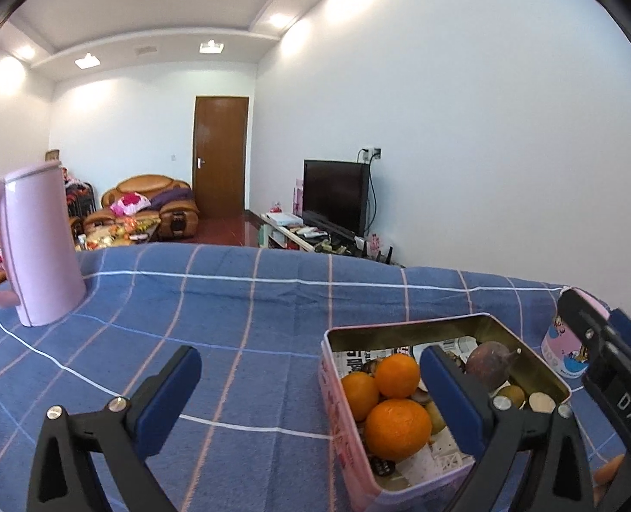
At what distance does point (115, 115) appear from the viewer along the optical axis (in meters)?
2.76

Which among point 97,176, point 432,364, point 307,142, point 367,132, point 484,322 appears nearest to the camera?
point 432,364

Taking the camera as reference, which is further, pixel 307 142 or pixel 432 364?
pixel 307 142

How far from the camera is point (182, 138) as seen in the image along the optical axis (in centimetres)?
346.8

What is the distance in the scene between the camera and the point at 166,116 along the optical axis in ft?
10.55

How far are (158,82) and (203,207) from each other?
92.00 inches

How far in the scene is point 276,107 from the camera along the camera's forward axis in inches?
116.50

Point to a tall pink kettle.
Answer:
[37, 248]

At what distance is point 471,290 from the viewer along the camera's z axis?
299 mm

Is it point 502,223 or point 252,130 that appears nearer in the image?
point 502,223

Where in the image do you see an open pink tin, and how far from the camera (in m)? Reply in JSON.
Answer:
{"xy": [403, 325], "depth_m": 0.233}

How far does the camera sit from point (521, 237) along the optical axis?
82.7 centimetres

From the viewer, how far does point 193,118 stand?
3456 mm

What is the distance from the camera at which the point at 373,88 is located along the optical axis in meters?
1.48

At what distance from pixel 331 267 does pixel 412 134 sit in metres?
1.30

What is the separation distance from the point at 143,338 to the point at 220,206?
4229mm

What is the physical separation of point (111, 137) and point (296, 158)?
9.991ft

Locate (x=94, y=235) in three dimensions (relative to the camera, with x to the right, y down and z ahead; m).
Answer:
(-1.728, -0.197, 1.532)

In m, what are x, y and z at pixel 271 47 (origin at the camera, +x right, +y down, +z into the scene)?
(-0.631, -3.159, 3.005)
